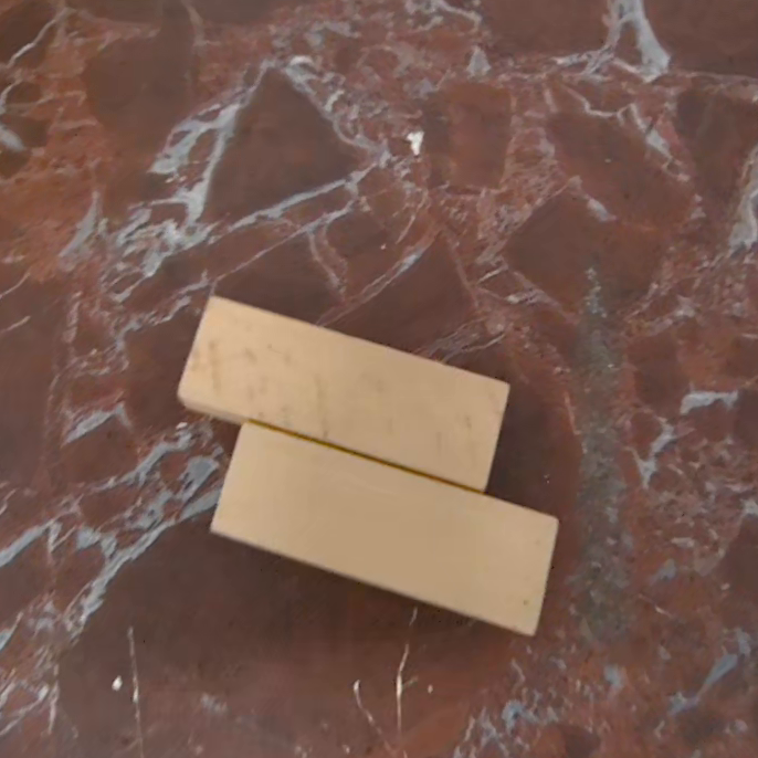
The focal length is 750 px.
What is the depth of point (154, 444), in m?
0.191
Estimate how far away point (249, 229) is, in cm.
20.4
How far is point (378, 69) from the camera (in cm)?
21.5
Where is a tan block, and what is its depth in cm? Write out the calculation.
Position in the image: (449, 547)
Edge pixels: (226, 475), (546, 578)
Size in the image = √((546 - 226)² + (578 - 475)²) = 336 px
Physical size ≈ 7.5 cm
Distance = focal length × physical size / size in the image = 750 × 7.5 / 336 = 16.7 cm
